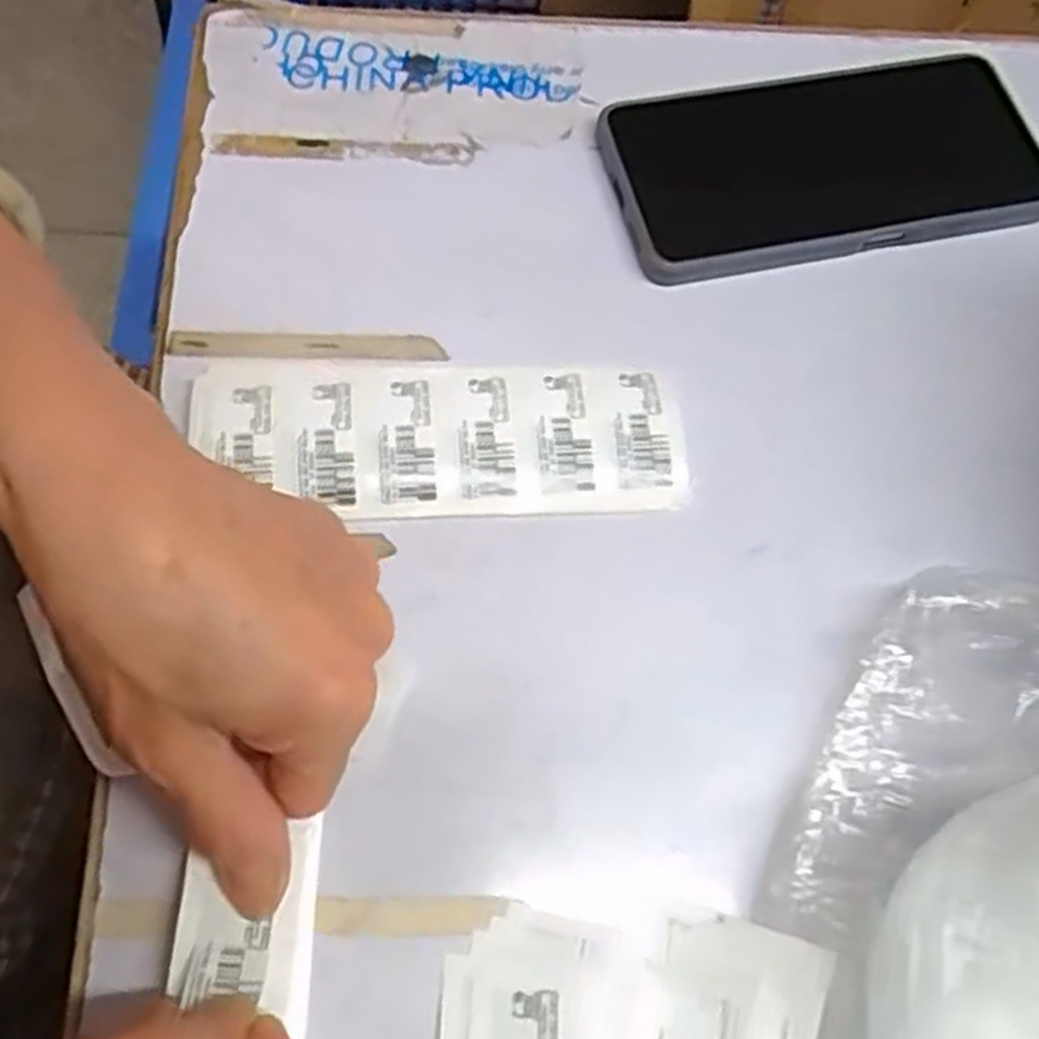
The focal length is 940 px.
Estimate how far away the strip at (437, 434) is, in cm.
30.7
